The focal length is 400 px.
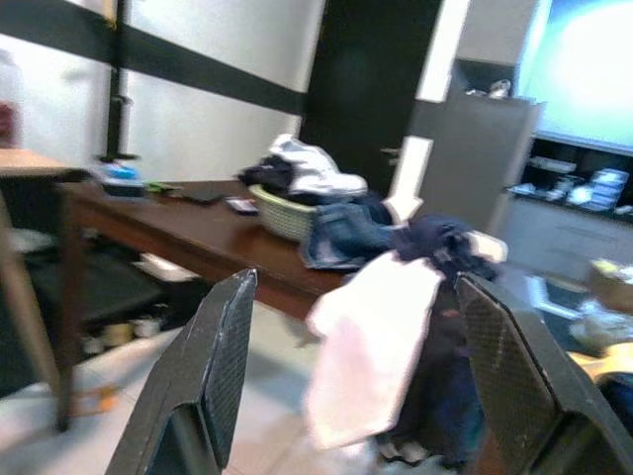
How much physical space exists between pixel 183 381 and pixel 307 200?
775 millimetres

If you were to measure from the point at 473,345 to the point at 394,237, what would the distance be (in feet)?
2.12

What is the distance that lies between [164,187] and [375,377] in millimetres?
740

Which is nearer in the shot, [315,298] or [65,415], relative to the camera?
[315,298]

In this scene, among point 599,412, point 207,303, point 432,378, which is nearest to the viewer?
point 599,412

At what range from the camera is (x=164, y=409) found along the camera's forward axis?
2.65 inches

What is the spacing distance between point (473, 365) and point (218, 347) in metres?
0.06

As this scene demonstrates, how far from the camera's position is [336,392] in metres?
0.62

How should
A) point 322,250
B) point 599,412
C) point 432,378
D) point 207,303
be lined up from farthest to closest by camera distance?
point 322,250
point 432,378
point 207,303
point 599,412

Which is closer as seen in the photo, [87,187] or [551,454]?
[551,454]

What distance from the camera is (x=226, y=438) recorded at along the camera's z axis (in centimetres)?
8.0

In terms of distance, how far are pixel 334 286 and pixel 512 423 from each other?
602mm

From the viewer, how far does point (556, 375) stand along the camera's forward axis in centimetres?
7.2

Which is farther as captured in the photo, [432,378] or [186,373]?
[432,378]

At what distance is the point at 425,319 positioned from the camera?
56.4 cm

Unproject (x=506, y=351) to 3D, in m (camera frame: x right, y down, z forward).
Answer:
(0.039, 0.025, 0.083)

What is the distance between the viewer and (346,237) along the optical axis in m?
0.75

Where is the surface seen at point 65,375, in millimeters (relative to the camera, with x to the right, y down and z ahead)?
(-632, 361, 990)

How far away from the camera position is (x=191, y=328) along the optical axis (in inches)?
3.32

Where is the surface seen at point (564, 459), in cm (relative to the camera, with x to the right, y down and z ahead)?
(4.3, 4.0, 7.0)

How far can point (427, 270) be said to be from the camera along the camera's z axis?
662 millimetres

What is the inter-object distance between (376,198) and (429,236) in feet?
0.62

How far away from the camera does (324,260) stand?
758 mm
